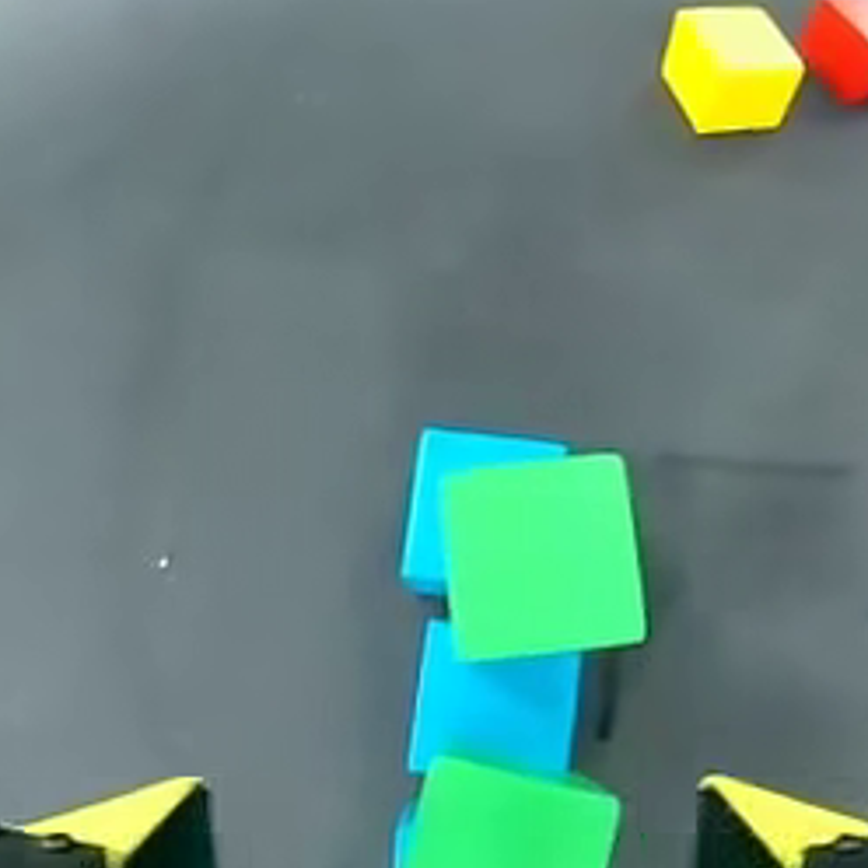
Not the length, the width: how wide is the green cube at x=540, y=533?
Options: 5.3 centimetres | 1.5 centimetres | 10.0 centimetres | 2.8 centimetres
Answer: 2.8 centimetres
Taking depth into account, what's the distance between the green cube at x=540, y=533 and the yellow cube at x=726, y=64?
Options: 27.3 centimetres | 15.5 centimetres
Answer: 15.5 centimetres
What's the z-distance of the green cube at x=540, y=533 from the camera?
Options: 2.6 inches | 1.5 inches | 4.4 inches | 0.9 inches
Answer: 4.4 inches
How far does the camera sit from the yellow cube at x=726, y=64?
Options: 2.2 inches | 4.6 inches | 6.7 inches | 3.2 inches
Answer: 6.7 inches
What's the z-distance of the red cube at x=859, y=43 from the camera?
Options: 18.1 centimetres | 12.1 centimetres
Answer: 18.1 centimetres
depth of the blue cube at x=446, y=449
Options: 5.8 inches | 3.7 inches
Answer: 5.8 inches
